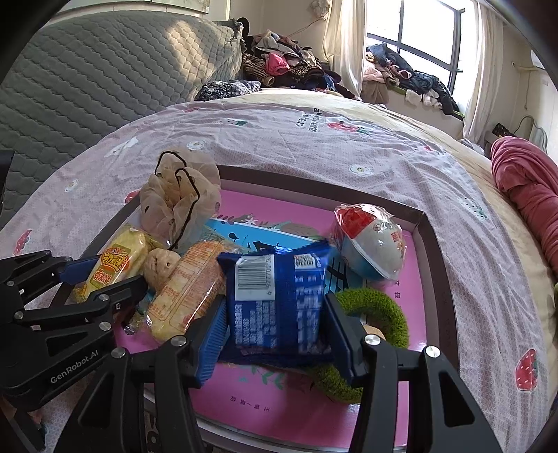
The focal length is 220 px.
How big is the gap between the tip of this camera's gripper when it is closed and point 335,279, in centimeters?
6.1

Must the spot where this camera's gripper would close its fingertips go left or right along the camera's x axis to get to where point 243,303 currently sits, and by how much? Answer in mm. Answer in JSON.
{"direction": "left", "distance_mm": 19}

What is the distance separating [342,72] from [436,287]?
2.249 m

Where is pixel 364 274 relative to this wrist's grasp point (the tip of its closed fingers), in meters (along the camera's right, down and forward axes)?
(0.064, -0.013, 0.021)

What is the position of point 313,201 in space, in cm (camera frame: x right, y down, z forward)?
(3.9, -4.6, 22.5)

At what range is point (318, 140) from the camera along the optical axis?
34.8cm

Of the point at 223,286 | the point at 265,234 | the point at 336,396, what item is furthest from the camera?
the point at 265,234

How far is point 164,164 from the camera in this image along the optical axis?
0.192m

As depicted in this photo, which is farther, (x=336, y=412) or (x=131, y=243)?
(x=131, y=243)

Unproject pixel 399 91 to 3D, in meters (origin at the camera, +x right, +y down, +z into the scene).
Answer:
(1.369, -1.707, 1.654)

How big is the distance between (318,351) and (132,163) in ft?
1.303

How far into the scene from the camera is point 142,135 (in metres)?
0.389

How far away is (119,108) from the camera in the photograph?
1.541 ft

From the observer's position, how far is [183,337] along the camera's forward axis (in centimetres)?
7.3

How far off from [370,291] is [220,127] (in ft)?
1.390

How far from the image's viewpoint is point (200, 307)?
12.1cm

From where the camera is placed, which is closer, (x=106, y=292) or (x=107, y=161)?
(x=106, y=292)

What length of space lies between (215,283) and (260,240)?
2.79 inches

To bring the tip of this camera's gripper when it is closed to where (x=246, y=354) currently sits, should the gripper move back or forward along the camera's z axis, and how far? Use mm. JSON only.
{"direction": "back", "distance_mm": 20}

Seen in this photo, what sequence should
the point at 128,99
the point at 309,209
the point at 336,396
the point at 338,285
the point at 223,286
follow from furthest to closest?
the point at 128,99, the point at 309,209, the point at 338,285, the point at 223,286, the point at 336,396

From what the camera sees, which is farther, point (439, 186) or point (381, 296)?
point (439, 186)

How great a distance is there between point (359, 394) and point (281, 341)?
5.9cm

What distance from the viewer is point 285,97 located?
2.758ft

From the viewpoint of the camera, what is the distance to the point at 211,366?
0.073 metres

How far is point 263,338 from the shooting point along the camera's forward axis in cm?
10.4

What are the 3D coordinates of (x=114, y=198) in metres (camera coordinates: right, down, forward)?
(-0.228, -0.063, 0.232)

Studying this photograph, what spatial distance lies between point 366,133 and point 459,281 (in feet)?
1.445
